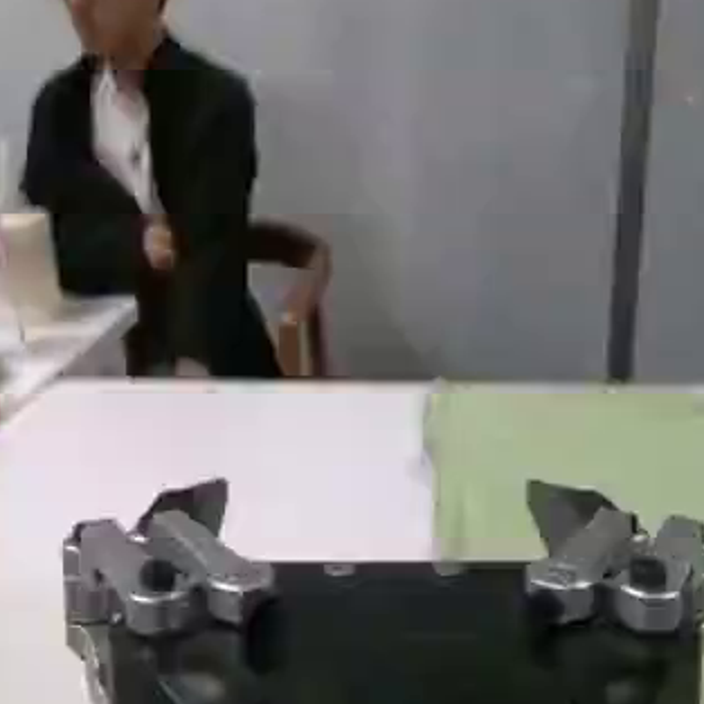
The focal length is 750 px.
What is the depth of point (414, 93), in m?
1.838
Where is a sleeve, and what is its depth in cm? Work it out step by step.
Position in the image: (210, 275)
Endpoints: (203, 362), (224, 102)
Span in the image = √((224 - 203)² + (362 - 102)²) = 261 px
Actual span ≈ 37.1 cm
Distance = focal length × actual span / span in the image = 750 × 37.1 / 261 = 106.6 cm
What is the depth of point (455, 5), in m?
1.766
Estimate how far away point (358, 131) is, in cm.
188.1
